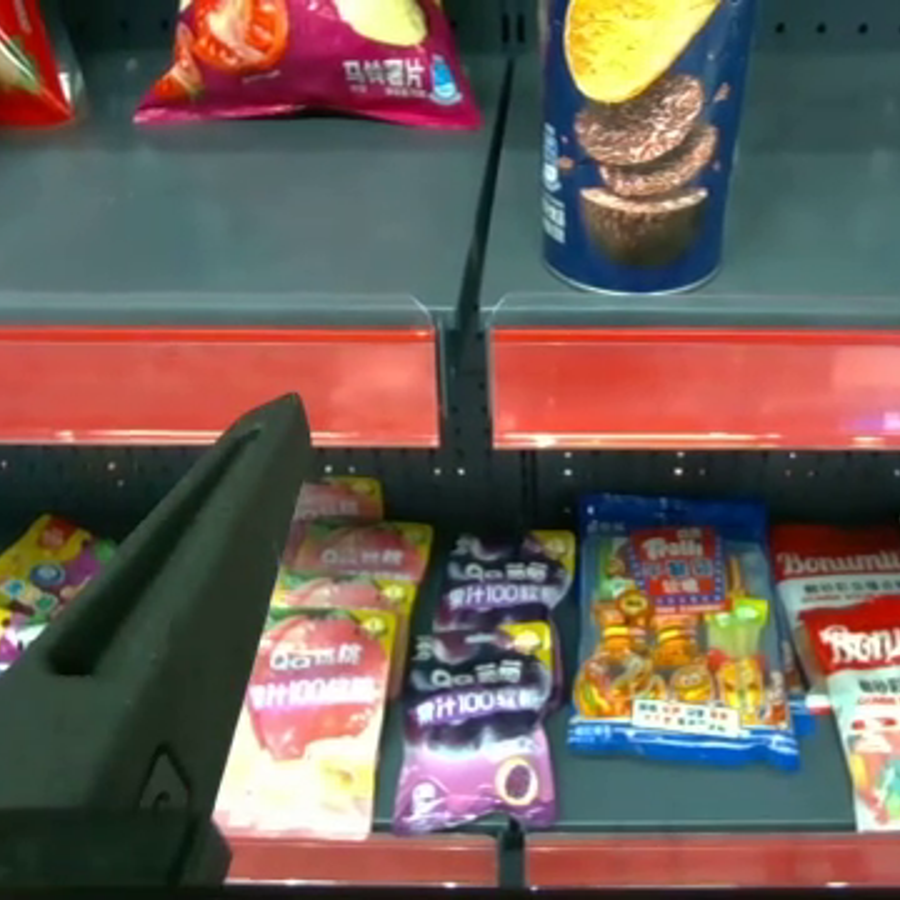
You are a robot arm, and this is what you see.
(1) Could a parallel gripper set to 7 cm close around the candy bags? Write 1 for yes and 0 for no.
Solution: 0
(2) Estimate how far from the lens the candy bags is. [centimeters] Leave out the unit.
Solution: 62.7
